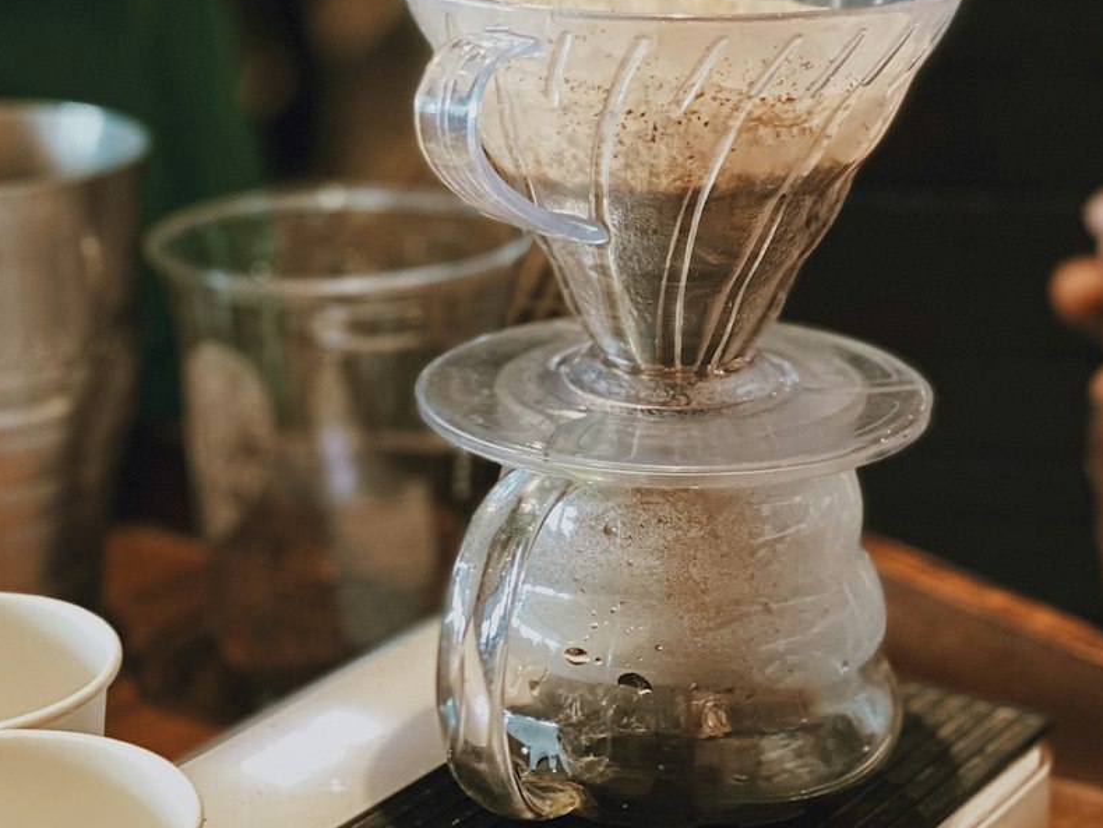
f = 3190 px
Q1. how wide the clear glass cup at (324, 409) is?
A1. 8.3 cm.

Q2. how long the clear glass cup at (324, 409) is?
A2. 13.1 cm.

Q3. Determine the physical width of the glass carafe body.
A3. 9.3 cm.

Q4. Camera-wise, the clear glass cup at (324, 409) or the carafe handle at (490, 651), which is closer?
A4. The carafe handle.

Q5. The carafe handle at (490, 651): how long?
A5. 7.2 cm.

